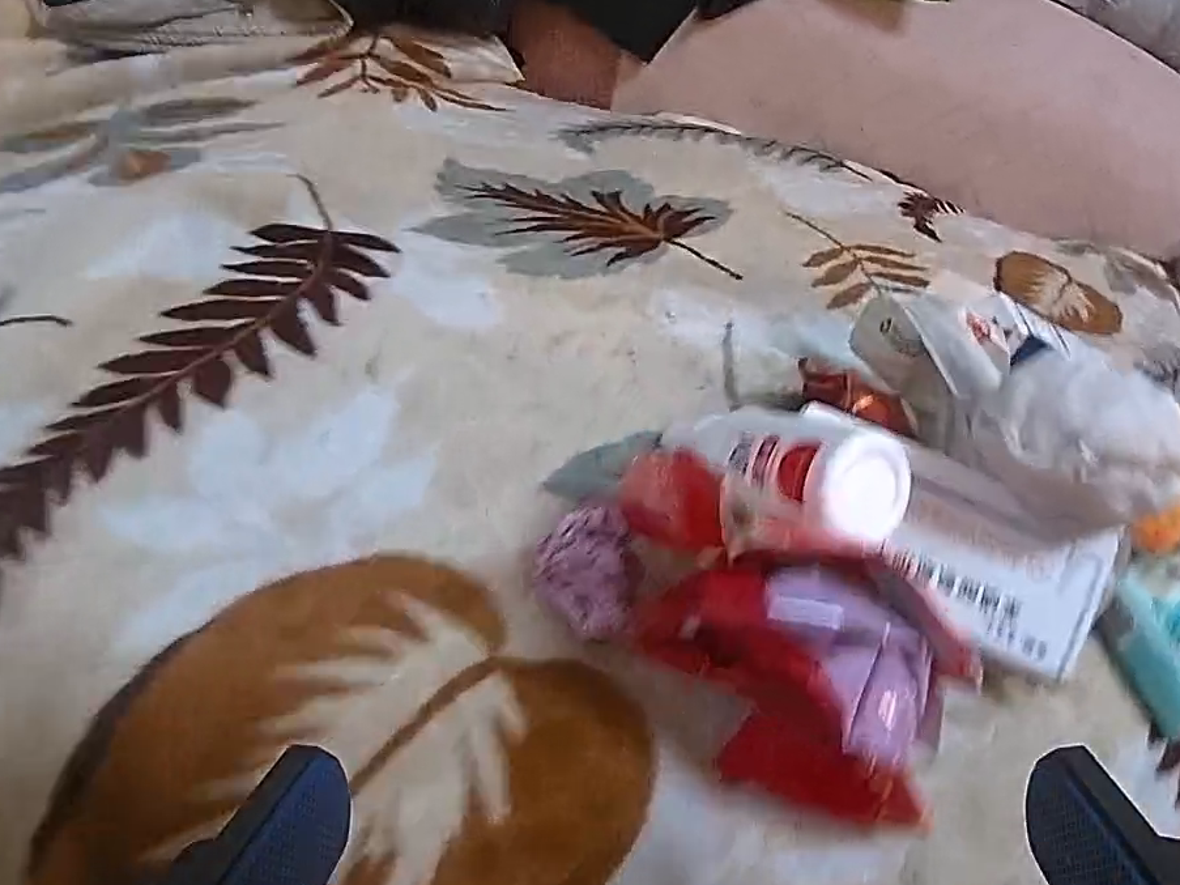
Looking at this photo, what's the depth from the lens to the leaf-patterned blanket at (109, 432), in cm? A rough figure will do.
19 centimeters
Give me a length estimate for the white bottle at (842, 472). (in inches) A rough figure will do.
2 inches
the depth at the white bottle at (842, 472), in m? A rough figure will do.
0.19 meters
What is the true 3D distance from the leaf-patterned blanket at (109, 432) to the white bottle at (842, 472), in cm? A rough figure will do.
21 centimeters
